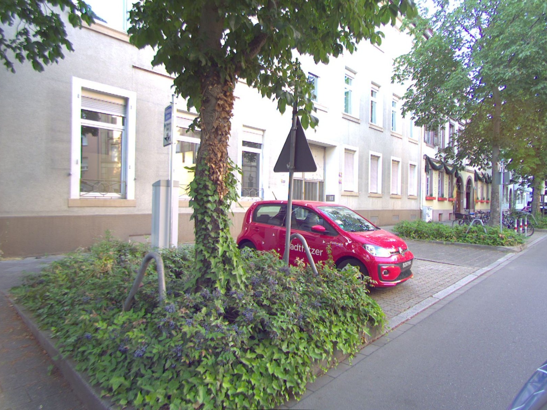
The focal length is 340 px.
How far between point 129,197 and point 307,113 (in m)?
6.59

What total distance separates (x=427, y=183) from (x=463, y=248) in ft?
42.3

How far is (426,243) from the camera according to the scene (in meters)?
11.7

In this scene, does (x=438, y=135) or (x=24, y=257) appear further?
(x=438, y=135)

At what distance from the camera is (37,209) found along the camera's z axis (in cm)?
716

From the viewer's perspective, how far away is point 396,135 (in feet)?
63.3

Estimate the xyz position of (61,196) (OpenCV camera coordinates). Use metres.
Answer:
(-4.66, -0.18, 7.49)

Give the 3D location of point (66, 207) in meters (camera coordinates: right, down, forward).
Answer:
(-4.57, 0.04, 7.55)

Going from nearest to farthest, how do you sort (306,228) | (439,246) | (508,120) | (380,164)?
(306,228)
(439,246)
(508,120)
(380,164)

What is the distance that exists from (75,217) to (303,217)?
5.12 meters

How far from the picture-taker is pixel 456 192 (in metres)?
27.5

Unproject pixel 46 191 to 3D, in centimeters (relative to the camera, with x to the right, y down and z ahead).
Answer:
(-484, -28, 727)

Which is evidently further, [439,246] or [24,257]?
[439,246]

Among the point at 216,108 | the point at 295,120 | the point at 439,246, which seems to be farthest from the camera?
the point at 439,246

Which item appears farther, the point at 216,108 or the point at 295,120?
the point at 295,120

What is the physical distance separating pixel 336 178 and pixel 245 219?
8693 mm

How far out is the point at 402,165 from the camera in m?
20.0

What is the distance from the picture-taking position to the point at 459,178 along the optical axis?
30.1 m

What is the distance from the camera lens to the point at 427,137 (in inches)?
895

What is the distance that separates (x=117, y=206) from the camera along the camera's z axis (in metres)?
8.35

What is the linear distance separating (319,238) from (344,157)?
1022cm

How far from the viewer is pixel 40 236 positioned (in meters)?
7.16

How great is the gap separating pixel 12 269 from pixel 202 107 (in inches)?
198
